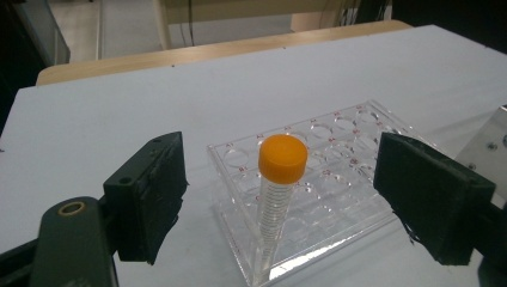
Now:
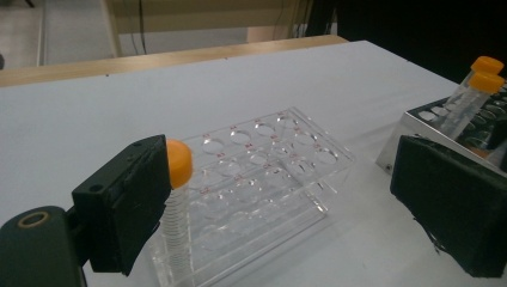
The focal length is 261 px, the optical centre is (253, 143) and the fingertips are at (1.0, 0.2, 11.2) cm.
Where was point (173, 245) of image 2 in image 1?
[269, 236]
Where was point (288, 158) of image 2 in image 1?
[373, 153]
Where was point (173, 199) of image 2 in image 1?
[277, 192]
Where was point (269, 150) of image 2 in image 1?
[352, 144]
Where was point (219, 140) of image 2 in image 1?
[300, 133]
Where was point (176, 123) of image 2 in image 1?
[243, 115]
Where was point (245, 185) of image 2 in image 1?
[332, 180]
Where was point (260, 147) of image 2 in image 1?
[341, 141]
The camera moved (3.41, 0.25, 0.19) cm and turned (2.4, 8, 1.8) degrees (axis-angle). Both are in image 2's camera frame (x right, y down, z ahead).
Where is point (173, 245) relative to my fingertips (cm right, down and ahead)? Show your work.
Match in image 1: (269, 236)
Lens distortion: small
With the camera's turn undone = (269, 236) rotated by (-2.4, -8, -1.8) degrees = (236, 249)
Disparity in x = 236 - 173 = 63 px
Pixels from centre = 236 - 253 = -17 px
Depth = (focal length * move right - pixels from centre * move ahead) / disparity = (261 * 3.41 - (-17) * 0.19) / 63 = (890.01 - (-3.23)) / 63 = 893.24 / 63 = 14.2 cm
Right of the camera = (x - centre x) * depth / focal length = (173 - 253) * 14.2 / 261 = -4.4 cm
Down from the camera = (y - centre y) * depth / focal length = (245 - 143) * 14.2 / 261 = 5.5 cm
From the fingertips = (right, down, depth) - fingertips = (-4.4, 5.5, 14.2) - (1.0, 0.2, 11.2) = (-5.4, 5.3, 3.0) cm
Between the fingers? no
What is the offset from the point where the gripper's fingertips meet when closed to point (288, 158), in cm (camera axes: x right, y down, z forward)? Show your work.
Match in image 1: (373, 153)
Lens distortion: small
With the camera's turn undone = (373, 153) rotated by (-2.4, -8, -1.8) degrees = (332, 160)
Disparity in x = 332 - 288 = 44 px
Pixels from centre = 332 - 253 = 79 px
Depth = (focal length * move right - pixels from centre * move ahead) / disparity = (261 * 3.41 - 79 * 0.19) / 44 = (890.01 - 15.01) / 44 = 875 / 44 = 19.9 cm
Right of the camera = (x - centre x) * depth / focal length = (288 - 253) * 19.9 / 261 = 2.7 cm
Down from the camera = (y - centre y) * depth / focal length = (158 - 143) * 19.9 / 261 = 1.1 cm
From the fingertips = (right, down, depth) - fingertips = (2.7, 1.1, 19.9) - (1.0, 0.2, 11.2) = (1.7, 0.9, 8.7) cm
Between the fingers? no
